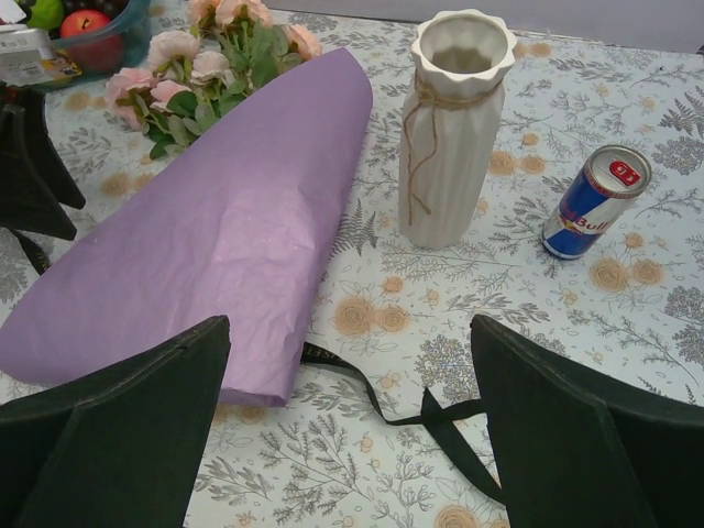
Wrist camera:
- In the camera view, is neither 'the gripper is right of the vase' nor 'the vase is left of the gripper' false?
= no
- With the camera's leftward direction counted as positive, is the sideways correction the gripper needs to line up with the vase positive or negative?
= negative
